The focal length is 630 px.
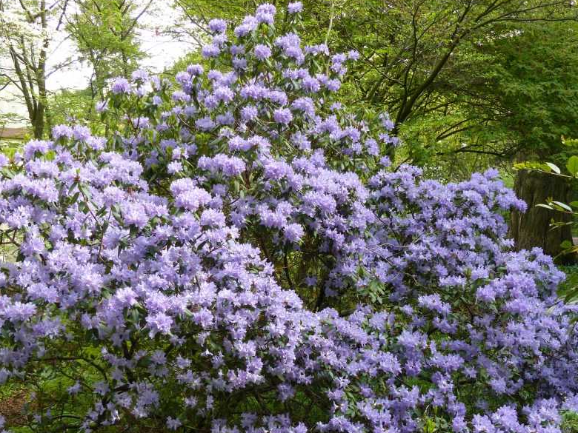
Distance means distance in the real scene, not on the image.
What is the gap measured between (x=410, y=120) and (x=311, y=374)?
6855 mm

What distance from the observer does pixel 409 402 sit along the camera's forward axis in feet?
10.8

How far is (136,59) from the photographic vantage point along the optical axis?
15.1 metres

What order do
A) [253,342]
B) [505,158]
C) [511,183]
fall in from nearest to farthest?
[253,342], [505,158], [511,183]

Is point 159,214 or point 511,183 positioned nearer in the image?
point 159,214

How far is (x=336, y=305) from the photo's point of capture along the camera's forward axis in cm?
435

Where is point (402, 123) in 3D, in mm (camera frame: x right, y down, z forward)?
(1488, -1227, 8260)

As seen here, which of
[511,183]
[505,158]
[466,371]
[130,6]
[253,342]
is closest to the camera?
[253,342]

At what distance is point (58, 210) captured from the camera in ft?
11.2

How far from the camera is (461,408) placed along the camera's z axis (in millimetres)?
3342

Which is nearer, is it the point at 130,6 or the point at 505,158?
the point at 505,158

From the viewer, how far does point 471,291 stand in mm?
3791

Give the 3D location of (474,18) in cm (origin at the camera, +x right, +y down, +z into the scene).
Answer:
(264, -281, 894)

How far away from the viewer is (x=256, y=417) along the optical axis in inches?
133

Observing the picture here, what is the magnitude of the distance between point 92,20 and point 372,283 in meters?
13.1

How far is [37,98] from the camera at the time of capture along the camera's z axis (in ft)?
45.4

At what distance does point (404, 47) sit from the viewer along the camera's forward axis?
350 inches

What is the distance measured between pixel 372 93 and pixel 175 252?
6225 mm

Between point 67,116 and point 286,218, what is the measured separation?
1015 centimetres

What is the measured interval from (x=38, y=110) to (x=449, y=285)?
12796 millimetres

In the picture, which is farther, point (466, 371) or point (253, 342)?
point (466, 371)

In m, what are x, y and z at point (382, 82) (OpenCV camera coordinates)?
(1.40, -2.00, 9.38)

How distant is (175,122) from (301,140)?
3.20 ft
